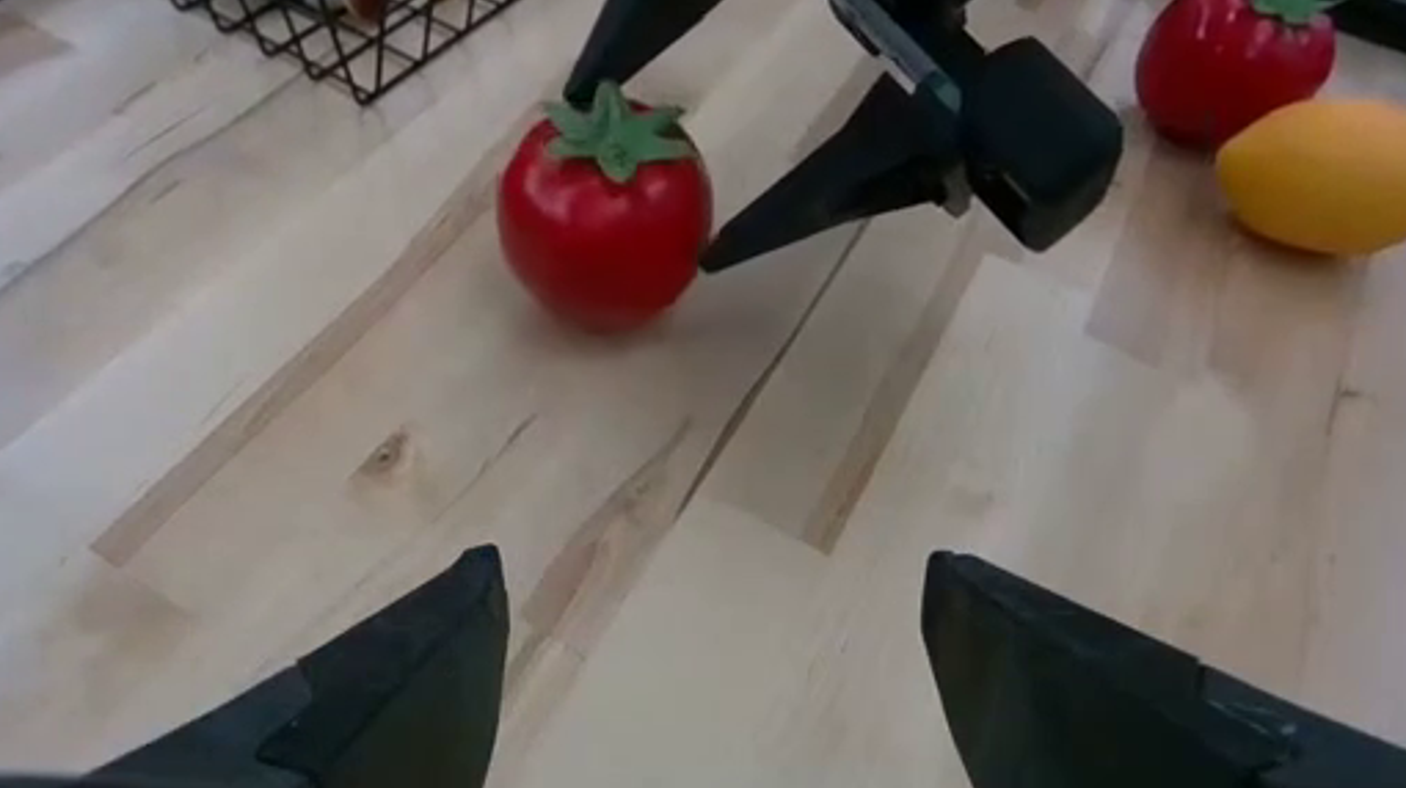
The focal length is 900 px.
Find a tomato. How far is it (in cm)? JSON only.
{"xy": [607, 205], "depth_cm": 25.6}
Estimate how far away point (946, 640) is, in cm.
9.9
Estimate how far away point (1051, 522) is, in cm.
27.6
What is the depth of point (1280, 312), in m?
0.34
